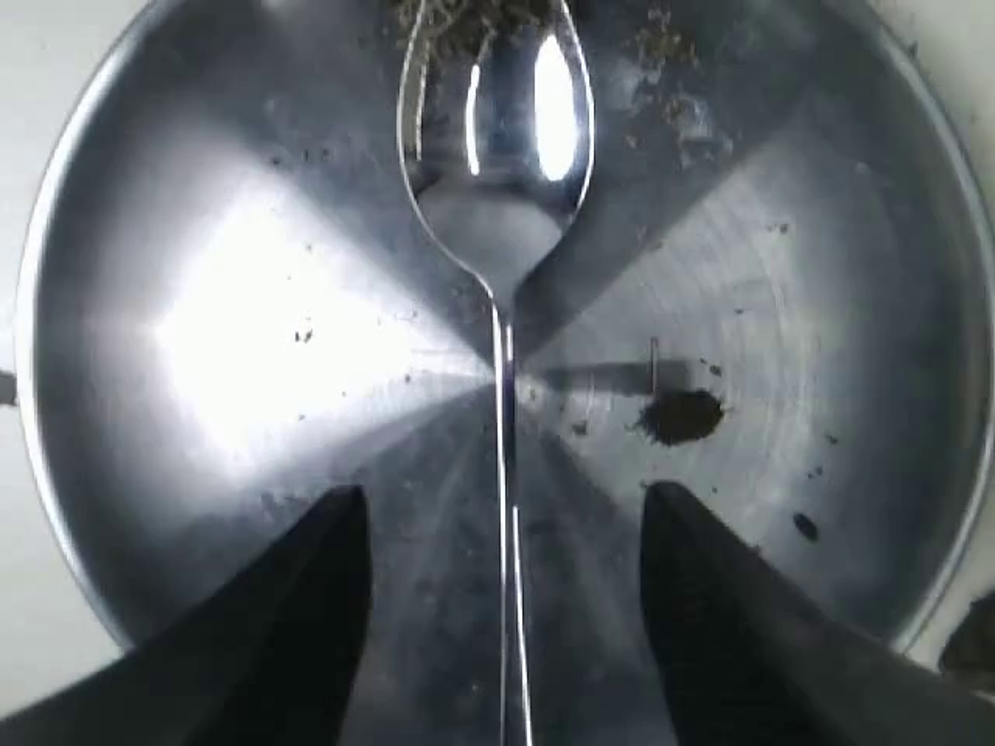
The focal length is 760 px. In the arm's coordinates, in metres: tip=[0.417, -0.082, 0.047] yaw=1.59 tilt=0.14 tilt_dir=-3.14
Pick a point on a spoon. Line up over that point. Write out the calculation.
Spoon: at (495, 108)
Where the gripper would land: (501, 426)
Offset right in the picture ≈ -0.002 m
Offset up in the picture ≈ 0.068 m
Picture right, in the arm's axes = (cos(yaw), sin(yaw)) = (cos(1.59), sin(1.59)) = (-0.019, 1.000)
Picture up, in the arm's axes = (-sin(yaw), cos(yaw)) = (-1.000, -0.019)
Move = offset right × picture right + offset up × picture up = -0.002 × (-0.019, 1.000) + 0.068 × (-1.000, -0.019) = (-0.068, -0.003) m
Target = tip + move = (0.417, -0.082) + (-0.068, -0.003) = (0.349, -0.085) m
Distance to move = √((-0.068)² + (-0.003)²) = 0.068 m
Lined up before the move (within 0.02 m)? 0.068 ≥ 0.02, so no
